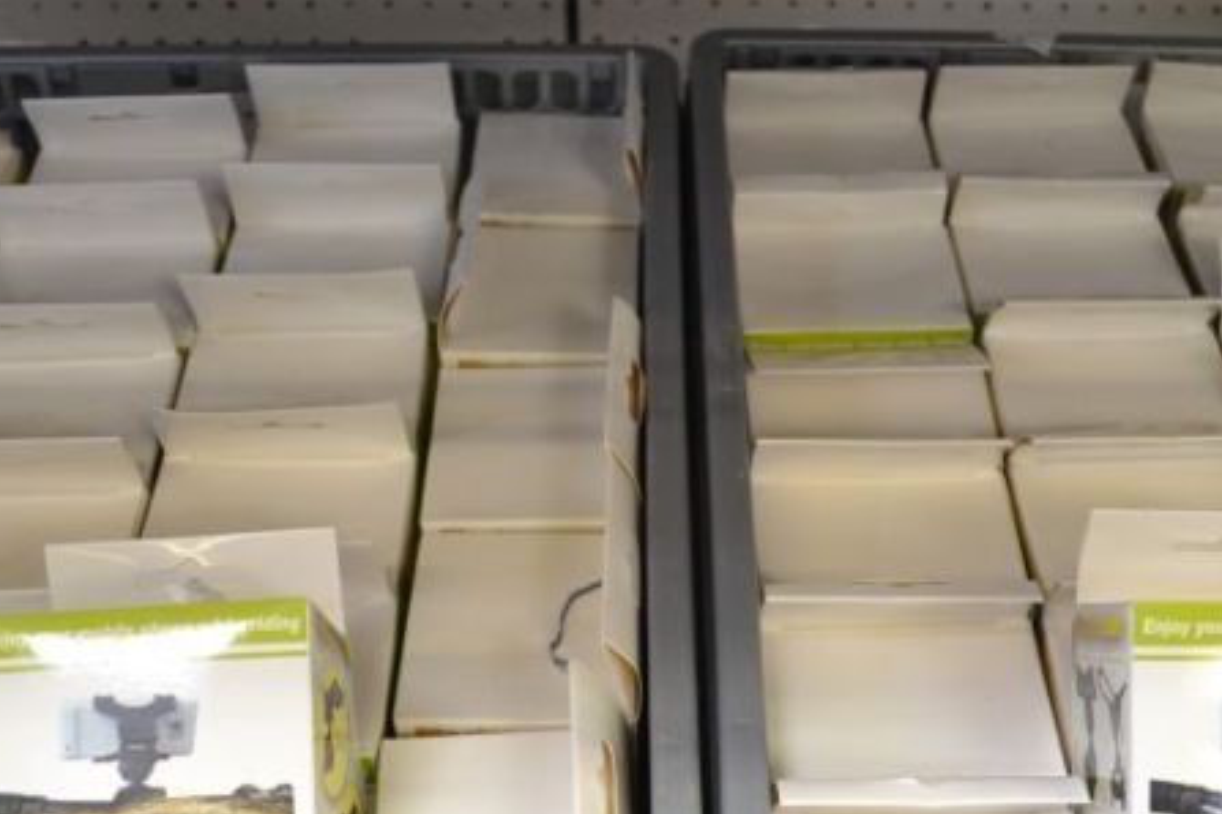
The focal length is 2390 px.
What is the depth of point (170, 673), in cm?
64.4
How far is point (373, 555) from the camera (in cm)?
73.5
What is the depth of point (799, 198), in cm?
87.7
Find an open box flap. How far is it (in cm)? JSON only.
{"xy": [200, 572], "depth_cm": 68.0}
